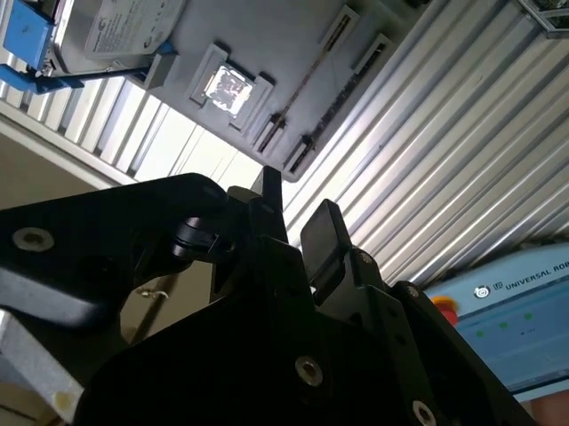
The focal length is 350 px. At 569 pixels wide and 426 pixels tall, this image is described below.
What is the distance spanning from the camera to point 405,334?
85mm

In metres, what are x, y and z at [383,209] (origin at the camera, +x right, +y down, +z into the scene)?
(0.109, -0.003, 0.383)

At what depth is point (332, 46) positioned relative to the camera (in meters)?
0.293

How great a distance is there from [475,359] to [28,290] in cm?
10.1

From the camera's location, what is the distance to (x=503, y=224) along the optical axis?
381 mm

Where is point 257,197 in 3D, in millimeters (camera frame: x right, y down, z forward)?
(-9, -5, 120)

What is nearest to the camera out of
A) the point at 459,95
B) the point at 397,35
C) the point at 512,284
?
the point at 397,35

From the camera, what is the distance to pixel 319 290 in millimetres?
123

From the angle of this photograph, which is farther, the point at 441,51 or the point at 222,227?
the point at 441,51

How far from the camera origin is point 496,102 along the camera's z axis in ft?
1.066

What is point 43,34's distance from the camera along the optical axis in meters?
0.174

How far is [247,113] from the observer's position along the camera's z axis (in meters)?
0.329

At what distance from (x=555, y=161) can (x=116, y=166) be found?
453 mm

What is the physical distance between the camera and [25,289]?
0.201ft

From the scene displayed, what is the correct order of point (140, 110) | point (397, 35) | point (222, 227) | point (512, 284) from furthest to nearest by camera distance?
point (512, 284) → point (140, 110) → point (397, 35) → point (222, 227)

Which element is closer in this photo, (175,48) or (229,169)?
(175,48)

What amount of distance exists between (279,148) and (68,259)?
29.3cm

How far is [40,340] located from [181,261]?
0.140 ft

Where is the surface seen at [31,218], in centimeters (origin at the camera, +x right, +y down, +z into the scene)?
(-5.1, 0.1, 7.1)

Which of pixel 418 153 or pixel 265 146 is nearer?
pixel 265 146

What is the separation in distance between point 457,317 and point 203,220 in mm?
369

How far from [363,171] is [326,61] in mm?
115

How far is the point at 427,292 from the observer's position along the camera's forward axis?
1.304ft
